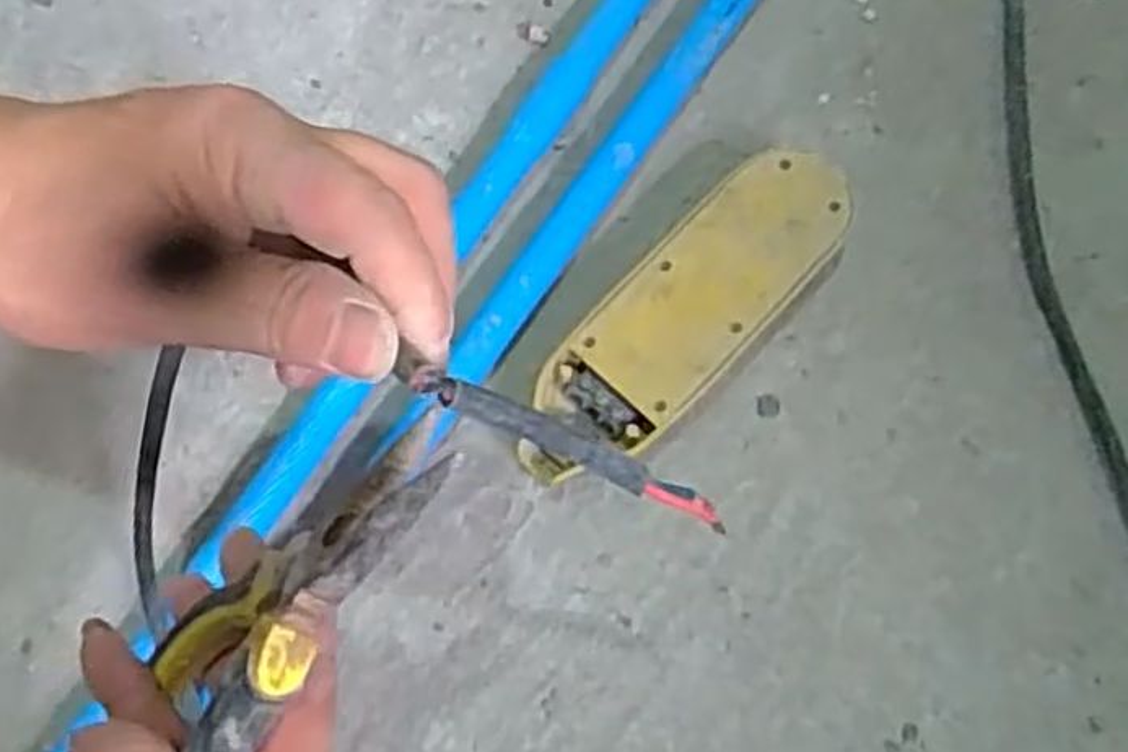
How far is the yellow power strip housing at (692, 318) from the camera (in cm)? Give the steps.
Edge pixels: (583, 420), (836, 167)
True size ≈ 16.5 cm
Apparent size = √((836 − 583)² + (420 − 167)²) = 358 px
Focal length ≈ 1120 px
Distance from the camera = focal length × true size / apparent size = 1120 × 16.5 / 358 = 51.6 cm
